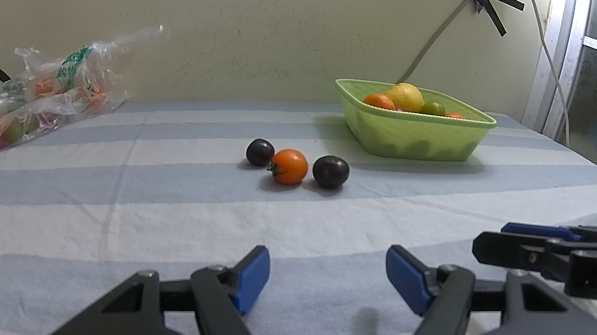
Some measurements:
Seen from the camera, in which direction would pushing the lemon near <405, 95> sideways first bring it nearer to the small orange tomato near <288, 167>: right or left?
(a) left
(b) right
(a)

Measured horizontally, which side edge of the photo is a shorter distance from the lemon: right or left?
(a) left
(b) right
(b)

If the centre marker had to be moved to sit on the green fruit near <429, 107>, should the marker go left or right?
(a) left
(b) right
(b)

Suppose a light puff of air blows the small orange tomato near <288, 167> slightly toward the camera's right. Do the small orange tomato near <288, 167> and the green fruit near <429, 107> end up closer together or further apart?
(a) closer together
(b) further apart
(a)

